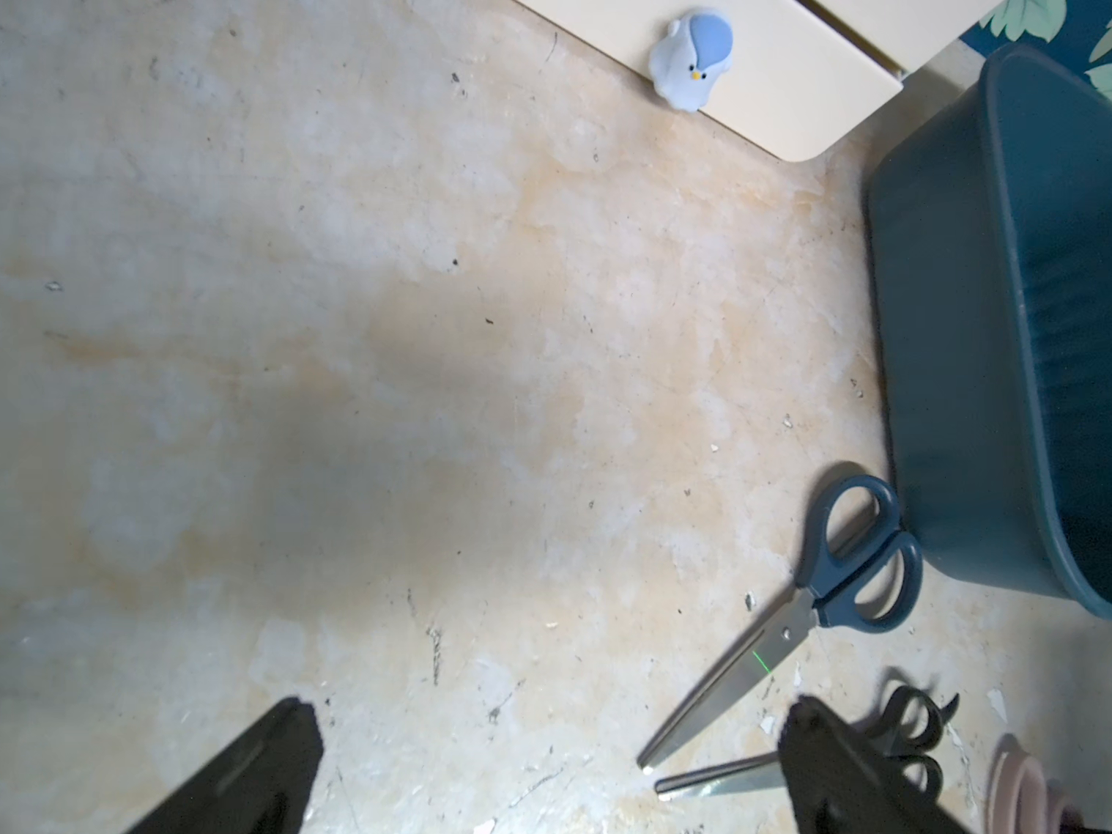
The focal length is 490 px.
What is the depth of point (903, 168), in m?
0.246
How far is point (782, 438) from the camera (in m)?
0.225
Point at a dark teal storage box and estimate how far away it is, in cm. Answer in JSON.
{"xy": [1066, 361], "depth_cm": 29.0}
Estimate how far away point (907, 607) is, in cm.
22.7
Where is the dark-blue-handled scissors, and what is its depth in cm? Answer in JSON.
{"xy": [832, 575], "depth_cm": 21.3}
